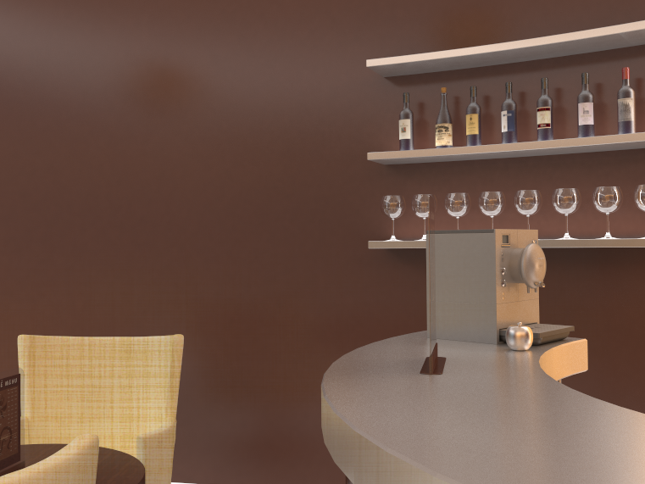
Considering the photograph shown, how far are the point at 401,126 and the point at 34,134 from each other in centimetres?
212

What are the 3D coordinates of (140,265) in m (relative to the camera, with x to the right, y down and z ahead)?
(-1.01, 0.13, 4.18)

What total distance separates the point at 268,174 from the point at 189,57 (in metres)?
0.80

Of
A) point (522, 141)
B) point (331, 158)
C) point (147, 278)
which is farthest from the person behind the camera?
point (147, 278)

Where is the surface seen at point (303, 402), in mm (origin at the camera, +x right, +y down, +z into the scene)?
(-102, 839, 3958)

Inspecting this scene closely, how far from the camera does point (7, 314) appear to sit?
427 centimetres

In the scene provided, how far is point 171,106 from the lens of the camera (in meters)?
4.14

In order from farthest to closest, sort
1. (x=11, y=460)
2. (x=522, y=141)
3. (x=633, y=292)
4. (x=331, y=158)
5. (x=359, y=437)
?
(x=331, y=158) → (x=522, y=141) → (x=633, y=292) → (x=11, y=460) → (x=359, y=437)

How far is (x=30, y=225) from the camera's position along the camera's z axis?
14.0 feet

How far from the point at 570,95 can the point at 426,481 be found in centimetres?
275

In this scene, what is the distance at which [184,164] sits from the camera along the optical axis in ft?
13.5

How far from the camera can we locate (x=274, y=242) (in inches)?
158

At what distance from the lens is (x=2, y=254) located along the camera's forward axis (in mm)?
4275

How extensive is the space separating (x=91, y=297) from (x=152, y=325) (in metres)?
0.39

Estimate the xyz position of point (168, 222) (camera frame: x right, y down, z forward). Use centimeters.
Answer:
(-85, -11, 415)

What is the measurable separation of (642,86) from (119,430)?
2.73 m

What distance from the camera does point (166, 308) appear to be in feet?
13.6

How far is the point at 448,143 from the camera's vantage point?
352 cm

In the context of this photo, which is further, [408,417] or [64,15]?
[64,15]

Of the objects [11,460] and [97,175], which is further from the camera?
[97,175]

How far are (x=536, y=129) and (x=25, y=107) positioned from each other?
9.24 feet

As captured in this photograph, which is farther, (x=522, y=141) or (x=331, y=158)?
(x=331, y=158)

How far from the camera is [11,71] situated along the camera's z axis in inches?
168
